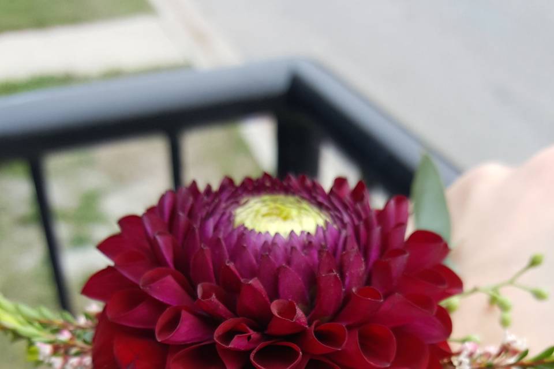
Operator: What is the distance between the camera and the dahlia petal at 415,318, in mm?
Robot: 188
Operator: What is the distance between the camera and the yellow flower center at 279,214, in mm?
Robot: 207
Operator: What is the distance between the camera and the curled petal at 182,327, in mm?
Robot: 184
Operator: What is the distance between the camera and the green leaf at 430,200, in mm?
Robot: 254
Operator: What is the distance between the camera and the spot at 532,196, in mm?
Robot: 261
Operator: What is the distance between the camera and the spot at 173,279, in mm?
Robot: 191
